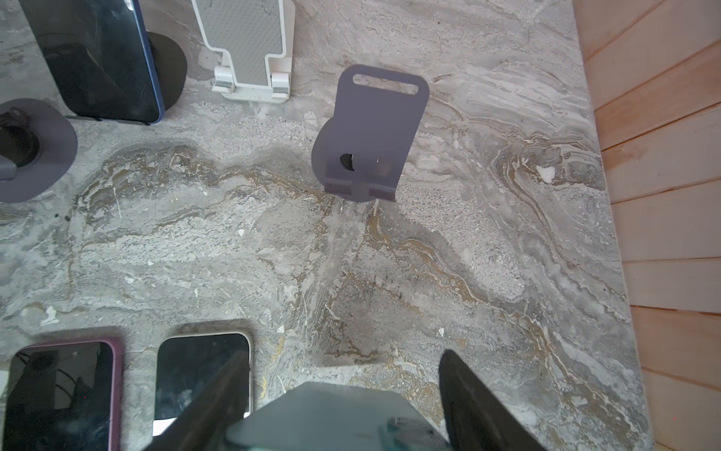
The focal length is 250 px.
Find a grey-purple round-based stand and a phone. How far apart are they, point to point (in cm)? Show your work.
Grey-purple round-based stand: pixel (364, 139), depth ~ 17.9 cm
Phone: pixel (91, 36), depth ~ 17.6 cm
Offset in the image plane ~ 20.3 cm
Depth offset = 17.9 - 17.6 = 0.3 cm
Total distance = sqrt(offset in the image plane**2 + depth offset**2) = sqrt(20.3**2 + 0.3**2) = 20.3 cm
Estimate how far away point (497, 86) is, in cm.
27.8
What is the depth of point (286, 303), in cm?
21.8
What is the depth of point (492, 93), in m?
0.276
